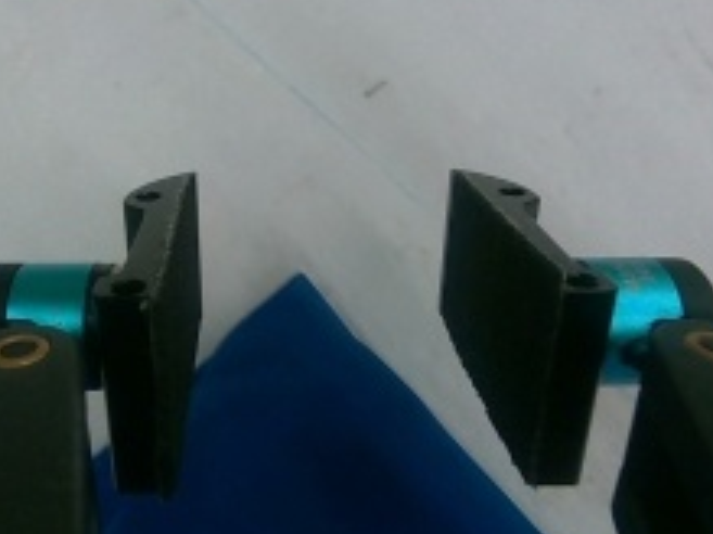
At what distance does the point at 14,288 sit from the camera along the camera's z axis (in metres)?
0.081

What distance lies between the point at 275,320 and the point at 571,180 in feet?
0.191

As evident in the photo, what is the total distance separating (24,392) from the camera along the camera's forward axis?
63 mm

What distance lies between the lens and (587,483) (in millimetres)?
114

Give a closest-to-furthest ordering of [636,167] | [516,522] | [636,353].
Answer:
[636,353] → [516,522] → [636,167]

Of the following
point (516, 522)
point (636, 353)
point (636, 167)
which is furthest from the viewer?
point (636, 167)

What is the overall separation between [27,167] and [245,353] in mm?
59

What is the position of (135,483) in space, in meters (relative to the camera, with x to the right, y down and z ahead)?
(-0.026, 0.026, 0.081)

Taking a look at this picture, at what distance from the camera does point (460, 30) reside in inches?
5.67

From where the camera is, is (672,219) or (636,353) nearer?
(636,353)

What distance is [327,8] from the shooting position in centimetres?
14.6

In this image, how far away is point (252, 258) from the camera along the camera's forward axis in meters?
0.127

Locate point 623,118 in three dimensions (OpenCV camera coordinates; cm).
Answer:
(4.8, -2.7, 13.6)

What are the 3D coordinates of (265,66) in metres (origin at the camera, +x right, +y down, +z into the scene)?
(-0.019, -0.041, 0.141)

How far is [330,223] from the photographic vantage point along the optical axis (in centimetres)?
13.0

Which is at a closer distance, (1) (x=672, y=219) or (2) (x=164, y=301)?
(2) (x=164, y=301)

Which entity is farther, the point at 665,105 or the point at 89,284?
the point at 665,105

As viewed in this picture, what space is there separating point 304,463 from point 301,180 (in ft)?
0.167

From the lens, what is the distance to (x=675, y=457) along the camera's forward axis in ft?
0.216

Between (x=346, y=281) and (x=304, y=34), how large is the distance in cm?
5.4

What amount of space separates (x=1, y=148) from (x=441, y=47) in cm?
9.1

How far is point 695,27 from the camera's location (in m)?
0.143

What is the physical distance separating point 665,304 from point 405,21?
87mm
